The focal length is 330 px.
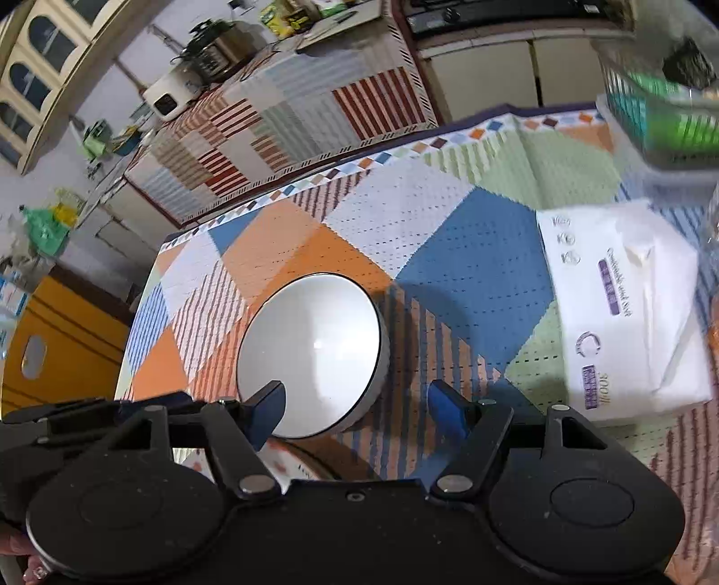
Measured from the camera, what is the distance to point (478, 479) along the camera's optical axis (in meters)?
0.057

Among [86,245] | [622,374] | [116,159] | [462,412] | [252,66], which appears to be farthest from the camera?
[86,245]

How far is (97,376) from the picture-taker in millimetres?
567

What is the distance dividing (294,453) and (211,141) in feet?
4.250

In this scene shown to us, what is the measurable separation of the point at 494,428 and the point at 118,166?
2.129m

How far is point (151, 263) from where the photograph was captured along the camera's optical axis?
193.1 centimetres

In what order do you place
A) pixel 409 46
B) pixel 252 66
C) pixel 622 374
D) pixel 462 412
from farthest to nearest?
pixel 252 66 → pixel 409 46 → pixel 622 374 → pixel 462 412

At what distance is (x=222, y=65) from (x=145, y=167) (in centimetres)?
57.4

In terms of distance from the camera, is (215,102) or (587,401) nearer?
(587,401)

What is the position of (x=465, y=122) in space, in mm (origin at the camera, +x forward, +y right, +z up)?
(333, 129, 220)

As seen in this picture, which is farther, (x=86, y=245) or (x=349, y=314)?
(x=86, y=245)

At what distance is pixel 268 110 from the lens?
99.5 cm

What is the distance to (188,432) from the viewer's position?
0.270 ft

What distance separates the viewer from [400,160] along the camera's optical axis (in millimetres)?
351

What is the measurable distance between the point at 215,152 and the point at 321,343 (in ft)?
4.048

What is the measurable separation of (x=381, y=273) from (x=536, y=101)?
1045 mm

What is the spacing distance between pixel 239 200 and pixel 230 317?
1222mm

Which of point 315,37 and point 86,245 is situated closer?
point 315,37

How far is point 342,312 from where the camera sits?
0.250m

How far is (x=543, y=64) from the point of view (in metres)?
0.709

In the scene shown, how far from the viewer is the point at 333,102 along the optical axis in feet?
3.168

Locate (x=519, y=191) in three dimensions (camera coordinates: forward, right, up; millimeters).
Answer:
(261, 148, 107)

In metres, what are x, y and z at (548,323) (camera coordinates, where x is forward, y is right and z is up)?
(0.207, 0.136, -0.009)
